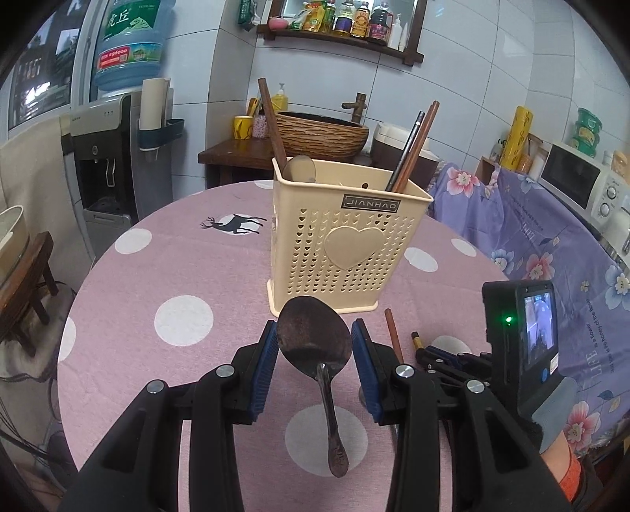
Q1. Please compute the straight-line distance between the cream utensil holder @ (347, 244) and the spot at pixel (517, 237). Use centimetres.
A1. 94.0 cm.

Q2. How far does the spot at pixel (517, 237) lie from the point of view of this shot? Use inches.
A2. 28.1 in.

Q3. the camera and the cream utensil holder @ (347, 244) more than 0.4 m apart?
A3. Nope.

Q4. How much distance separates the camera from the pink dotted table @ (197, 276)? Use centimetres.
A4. 28.0 cm.

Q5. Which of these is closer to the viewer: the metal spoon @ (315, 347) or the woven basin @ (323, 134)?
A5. The metal spoon.

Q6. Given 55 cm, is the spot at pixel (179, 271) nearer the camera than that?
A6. Yep.

